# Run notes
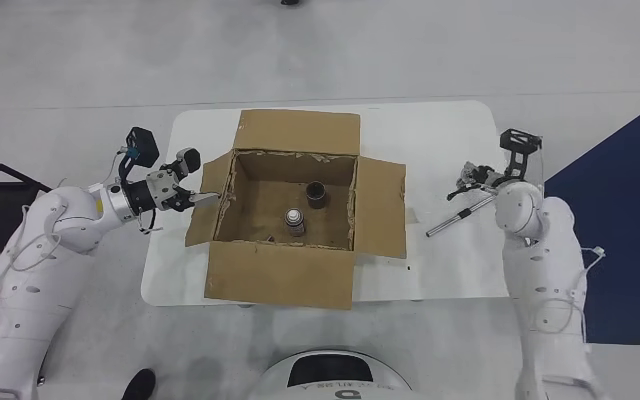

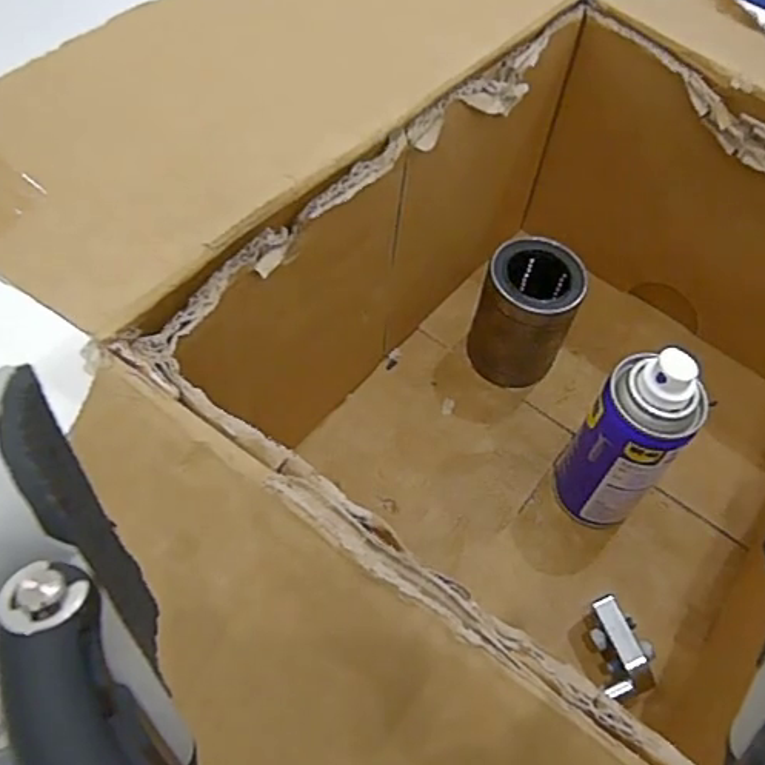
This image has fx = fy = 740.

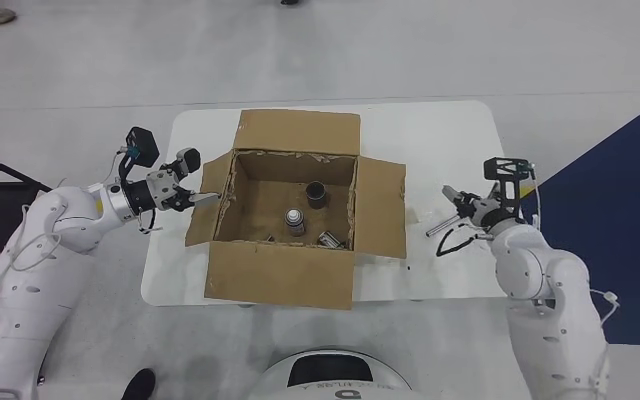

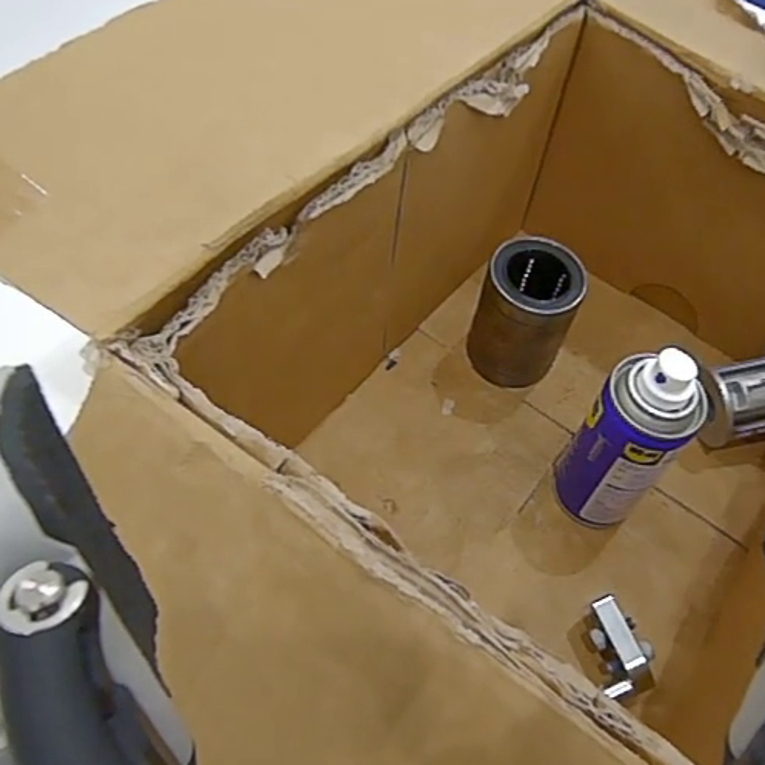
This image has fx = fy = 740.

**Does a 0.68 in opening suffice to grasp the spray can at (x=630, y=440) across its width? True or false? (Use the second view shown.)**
False.

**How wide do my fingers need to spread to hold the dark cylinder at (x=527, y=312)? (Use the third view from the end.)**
1.9 in.

